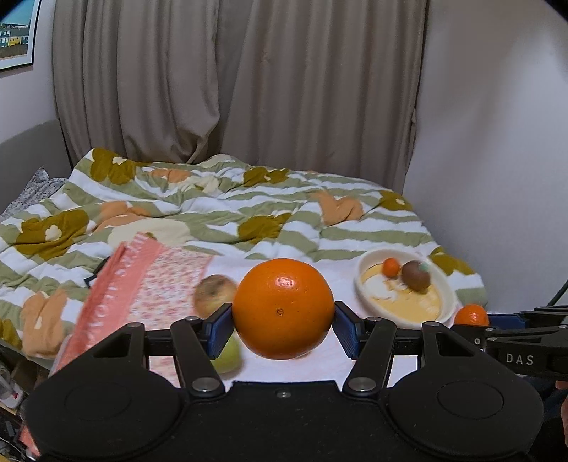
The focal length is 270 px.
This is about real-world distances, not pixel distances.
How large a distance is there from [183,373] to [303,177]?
51.10 inches

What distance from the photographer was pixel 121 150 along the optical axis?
4.098 ft

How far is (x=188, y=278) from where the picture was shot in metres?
0.433

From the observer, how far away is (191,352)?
7.9 cm

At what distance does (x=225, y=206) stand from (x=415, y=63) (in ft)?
4.179

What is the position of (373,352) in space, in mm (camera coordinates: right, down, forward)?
(30, 34, 81)

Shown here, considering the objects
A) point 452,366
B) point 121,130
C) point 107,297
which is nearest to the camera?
point 452,366

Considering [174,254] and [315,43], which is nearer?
[174,254]

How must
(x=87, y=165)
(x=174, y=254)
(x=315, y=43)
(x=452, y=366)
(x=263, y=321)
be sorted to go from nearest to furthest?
(x=452, y=366), (x=263, y=321), (x=174, y=254), (x=87, y=165), (x=315, y=43)

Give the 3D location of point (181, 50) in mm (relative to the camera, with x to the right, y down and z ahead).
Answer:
(-502, -971, 962)

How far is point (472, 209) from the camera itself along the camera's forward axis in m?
0.892

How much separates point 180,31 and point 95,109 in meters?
0.657

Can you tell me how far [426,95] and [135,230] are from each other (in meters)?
1.492

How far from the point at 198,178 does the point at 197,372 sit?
1171mm

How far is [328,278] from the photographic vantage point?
469mm

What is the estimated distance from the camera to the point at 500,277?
73.6 cm

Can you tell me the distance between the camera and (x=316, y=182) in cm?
126.4

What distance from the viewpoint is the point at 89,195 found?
875 mm

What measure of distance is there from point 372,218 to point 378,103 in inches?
30.02

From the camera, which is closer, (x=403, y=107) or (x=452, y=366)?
(x=452, y=366)

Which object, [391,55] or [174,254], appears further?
[391,55]

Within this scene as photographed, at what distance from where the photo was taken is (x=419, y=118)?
47.52 inches

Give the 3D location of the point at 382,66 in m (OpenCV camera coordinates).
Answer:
(0.543, -1.003, 1.145)
